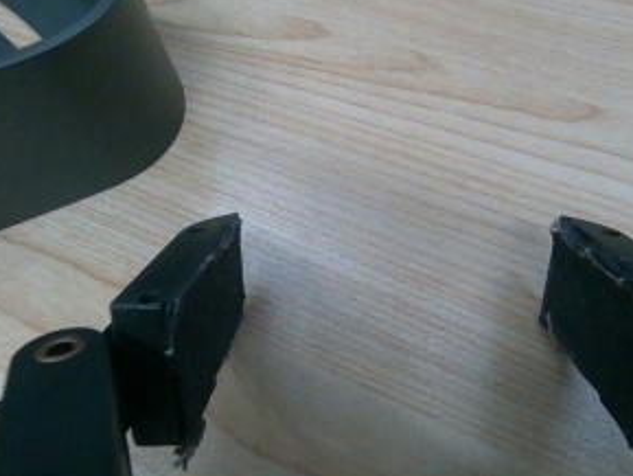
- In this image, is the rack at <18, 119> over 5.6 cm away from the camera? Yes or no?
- yes
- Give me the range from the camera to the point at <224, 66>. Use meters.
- about 0.143 m
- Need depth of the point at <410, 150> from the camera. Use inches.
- about 4.9 in
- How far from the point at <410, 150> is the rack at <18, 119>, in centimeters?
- about 8.9 cm
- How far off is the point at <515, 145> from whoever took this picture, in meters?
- about 0.123 m
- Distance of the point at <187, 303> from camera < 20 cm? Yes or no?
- yes
